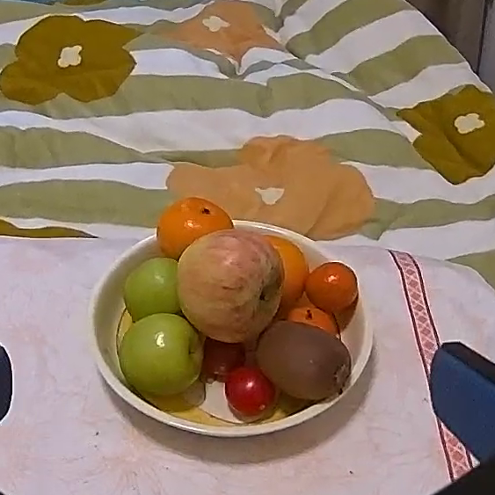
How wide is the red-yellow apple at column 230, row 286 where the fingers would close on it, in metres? 0.068 m
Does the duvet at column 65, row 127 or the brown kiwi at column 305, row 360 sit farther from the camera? the duvet
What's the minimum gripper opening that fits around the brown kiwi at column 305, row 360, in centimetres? 6.1 cm
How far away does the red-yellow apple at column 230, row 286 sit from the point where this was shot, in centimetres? 39.0 cm
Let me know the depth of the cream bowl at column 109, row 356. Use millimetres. 436 mm
